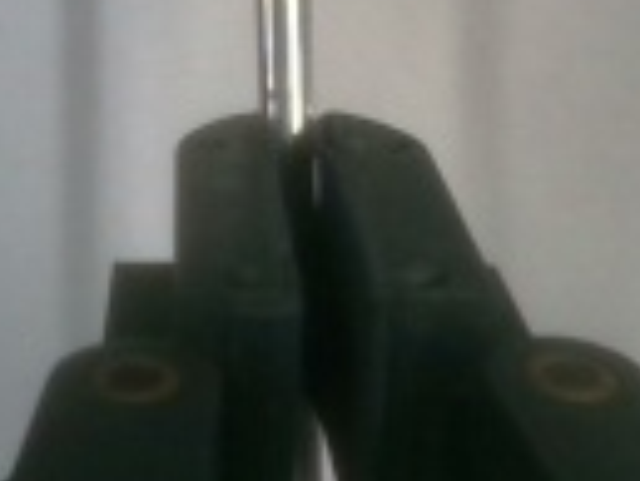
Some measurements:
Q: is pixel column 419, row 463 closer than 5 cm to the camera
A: No
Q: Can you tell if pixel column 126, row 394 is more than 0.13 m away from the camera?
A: No
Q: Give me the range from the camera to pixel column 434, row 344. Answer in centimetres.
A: 7.6 cm
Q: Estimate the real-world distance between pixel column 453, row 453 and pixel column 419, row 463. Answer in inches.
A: 0.1 in
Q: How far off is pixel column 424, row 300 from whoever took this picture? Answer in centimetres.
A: 7.7 cm
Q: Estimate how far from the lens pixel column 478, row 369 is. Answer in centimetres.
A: 7.5 cm
